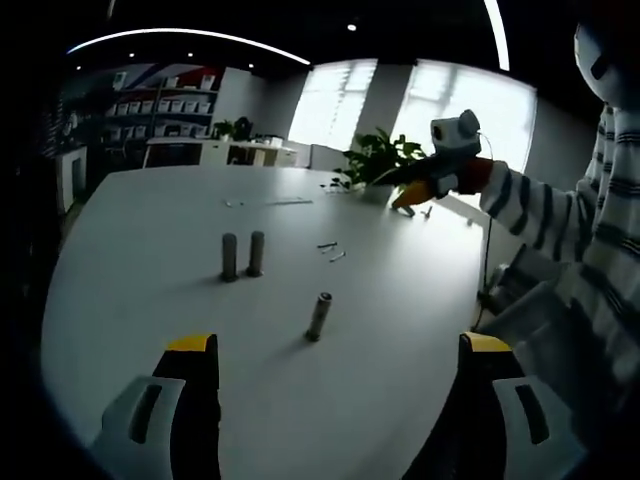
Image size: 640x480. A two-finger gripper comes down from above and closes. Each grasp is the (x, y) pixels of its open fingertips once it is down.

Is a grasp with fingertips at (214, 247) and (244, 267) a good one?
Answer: Yes

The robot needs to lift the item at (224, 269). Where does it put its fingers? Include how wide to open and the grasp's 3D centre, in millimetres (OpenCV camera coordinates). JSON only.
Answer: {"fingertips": [[214, 256], [243, 257]], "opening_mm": 41, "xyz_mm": [-139, 15, 258]}

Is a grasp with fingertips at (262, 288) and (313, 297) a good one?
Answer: No

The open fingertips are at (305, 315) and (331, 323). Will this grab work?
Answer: Yes

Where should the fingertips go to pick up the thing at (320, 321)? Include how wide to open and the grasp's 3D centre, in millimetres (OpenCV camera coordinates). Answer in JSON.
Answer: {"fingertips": [[303, 312], [334, 322]], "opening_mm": 35, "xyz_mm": [-16, 76, 213]}

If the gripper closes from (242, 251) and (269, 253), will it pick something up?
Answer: Yes

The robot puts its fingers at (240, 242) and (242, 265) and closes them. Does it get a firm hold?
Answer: No

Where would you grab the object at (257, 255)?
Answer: [[242, 251], [270, 254]]

